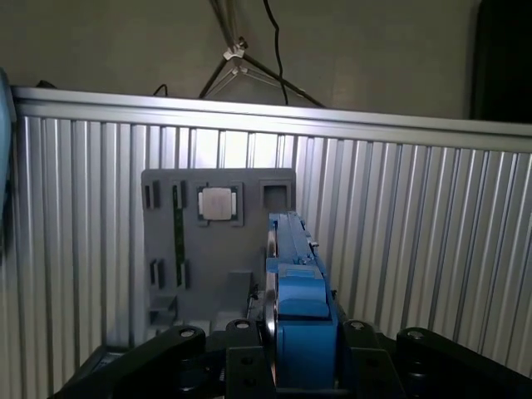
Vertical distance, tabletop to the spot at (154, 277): 2.2 centimeters
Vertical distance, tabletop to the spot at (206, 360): 35.4 centimeters
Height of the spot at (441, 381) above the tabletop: 35.8 centimeters
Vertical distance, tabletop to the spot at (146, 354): 36.2 centimeters
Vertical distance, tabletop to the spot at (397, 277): 0.0 centimeters
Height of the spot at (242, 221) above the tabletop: 1.7 centimeters
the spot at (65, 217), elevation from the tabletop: 0.0 centimeters
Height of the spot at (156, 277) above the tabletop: 2.7 centimeters
